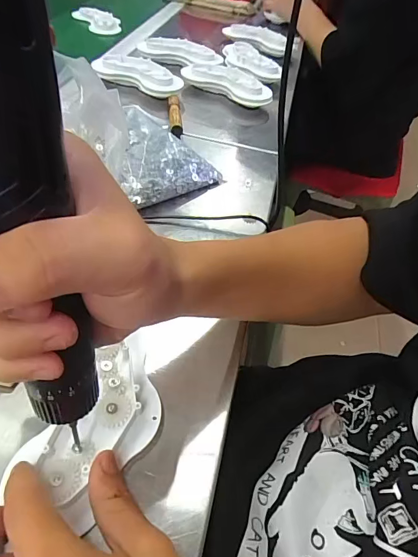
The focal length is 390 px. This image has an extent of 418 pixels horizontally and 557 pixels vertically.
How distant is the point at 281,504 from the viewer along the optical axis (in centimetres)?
26.1

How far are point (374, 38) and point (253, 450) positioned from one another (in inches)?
33.19

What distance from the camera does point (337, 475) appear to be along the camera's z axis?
27.6 centimetres

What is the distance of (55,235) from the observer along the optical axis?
0.402 ft

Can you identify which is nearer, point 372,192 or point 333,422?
point 333,422

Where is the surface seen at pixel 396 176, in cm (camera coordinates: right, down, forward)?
(48.7, -26.6, 102.4)

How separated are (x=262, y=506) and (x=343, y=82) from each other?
86.9 centimetres

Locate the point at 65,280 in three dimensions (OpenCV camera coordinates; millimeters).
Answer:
(-46, 1, 122)

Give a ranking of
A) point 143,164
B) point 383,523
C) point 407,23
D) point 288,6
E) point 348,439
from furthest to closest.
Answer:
point 288,6 → point 407,23 → point 143,164 → point 348,439 → point 383,523

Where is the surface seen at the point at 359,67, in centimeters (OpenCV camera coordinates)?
(32.2, -45.2, 84.1)

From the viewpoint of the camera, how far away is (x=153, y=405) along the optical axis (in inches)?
10.42

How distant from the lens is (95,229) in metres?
0.14

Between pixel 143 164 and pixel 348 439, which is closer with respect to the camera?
pixel 348 439

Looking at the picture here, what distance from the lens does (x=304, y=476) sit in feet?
0.90

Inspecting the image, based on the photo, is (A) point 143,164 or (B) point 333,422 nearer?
(B) point 333,422

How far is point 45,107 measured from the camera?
0.395ft

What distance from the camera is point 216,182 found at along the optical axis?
1.486ft

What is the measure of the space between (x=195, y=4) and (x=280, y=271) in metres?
1.04

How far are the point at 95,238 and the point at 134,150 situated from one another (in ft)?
1.08

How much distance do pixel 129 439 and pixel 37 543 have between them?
0.10 meters

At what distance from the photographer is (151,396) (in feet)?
0.88

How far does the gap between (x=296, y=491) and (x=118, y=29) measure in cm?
89.0

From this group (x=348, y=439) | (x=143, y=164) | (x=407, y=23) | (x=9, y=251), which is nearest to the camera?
(x=9, y=251)
